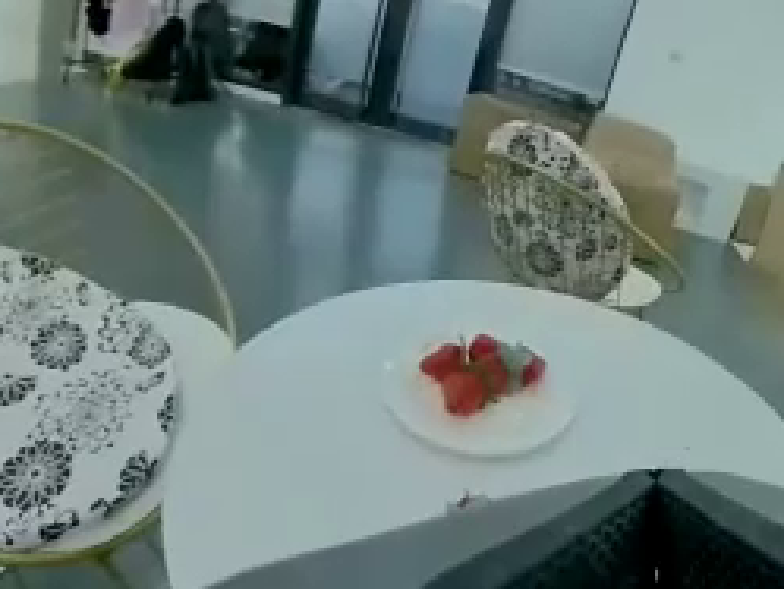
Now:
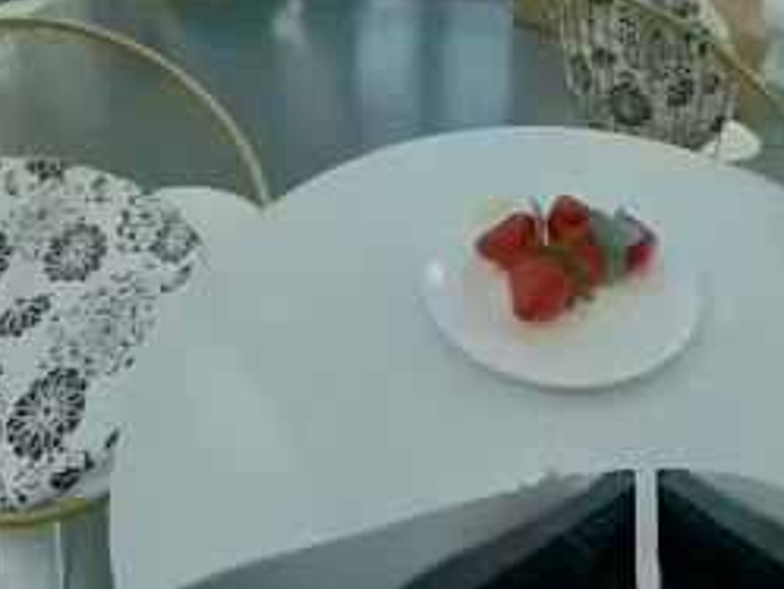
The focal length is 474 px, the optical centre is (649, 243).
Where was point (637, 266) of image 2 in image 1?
[530, 382]
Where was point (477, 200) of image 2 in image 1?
[420, 334]
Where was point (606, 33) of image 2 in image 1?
[525, 199]
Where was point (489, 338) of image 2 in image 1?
[426, 421]
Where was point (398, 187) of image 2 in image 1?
[362, 323]
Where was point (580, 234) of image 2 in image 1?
[492, 359]
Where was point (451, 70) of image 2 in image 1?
[384, 212]
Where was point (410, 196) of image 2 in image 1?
[371, 330]
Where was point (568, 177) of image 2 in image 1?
[486, 321]
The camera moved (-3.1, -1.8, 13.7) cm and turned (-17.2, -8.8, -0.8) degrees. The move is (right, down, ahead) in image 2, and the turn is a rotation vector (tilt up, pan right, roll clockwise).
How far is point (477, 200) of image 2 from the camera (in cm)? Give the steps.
In image 1: (420, 334)
Lens distortion: too large to triangulate
Depth: about 29.9 cm
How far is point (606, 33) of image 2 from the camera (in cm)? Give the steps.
In image 1: (525, 199)
Lens distortion: too large to triangulate
Depth: about 72.2 cm
